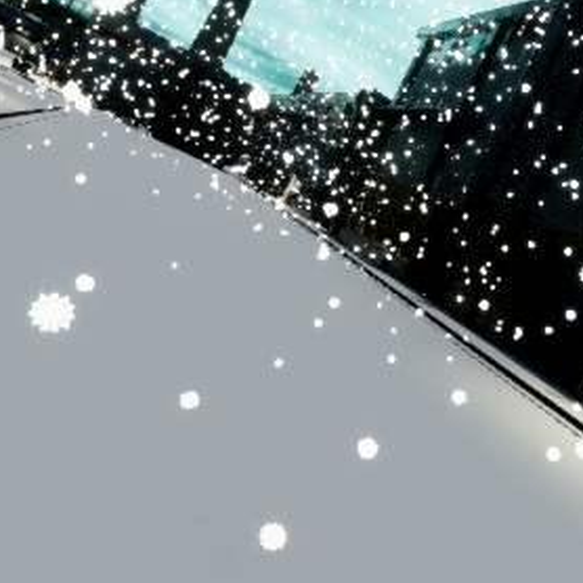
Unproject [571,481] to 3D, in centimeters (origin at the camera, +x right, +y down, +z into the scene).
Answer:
(475, 319, 1097)

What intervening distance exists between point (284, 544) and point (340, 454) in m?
2.42

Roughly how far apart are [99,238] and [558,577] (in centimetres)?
945

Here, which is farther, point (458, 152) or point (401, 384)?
point (458, 152)

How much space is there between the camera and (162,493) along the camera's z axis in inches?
209

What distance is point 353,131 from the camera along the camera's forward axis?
49.2 meters

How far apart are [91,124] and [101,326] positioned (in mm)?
37949

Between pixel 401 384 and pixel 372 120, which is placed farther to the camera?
pixel 372 120

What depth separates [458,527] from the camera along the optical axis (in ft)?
23.0

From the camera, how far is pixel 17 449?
16.7 ft

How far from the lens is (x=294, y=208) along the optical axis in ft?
185

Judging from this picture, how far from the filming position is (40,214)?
41.2 feet

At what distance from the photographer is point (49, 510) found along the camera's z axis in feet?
15.1

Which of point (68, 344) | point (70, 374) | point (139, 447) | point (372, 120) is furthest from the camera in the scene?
point (372, 120)

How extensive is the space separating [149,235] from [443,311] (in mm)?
16408

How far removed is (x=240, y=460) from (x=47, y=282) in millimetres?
3989

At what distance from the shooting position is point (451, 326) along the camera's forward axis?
2410cm

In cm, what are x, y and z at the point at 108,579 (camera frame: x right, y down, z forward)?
(-95, 156, 418)

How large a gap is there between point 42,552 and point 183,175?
1408 inches

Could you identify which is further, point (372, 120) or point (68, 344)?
point (372, 120)

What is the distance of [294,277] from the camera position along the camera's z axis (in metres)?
19.4

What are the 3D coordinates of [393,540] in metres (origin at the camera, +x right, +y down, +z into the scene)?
(0.95, 2.17, 6.11)

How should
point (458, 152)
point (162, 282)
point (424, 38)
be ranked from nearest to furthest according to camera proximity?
point (162, 282)
point (458, 152)
point (424, 38)
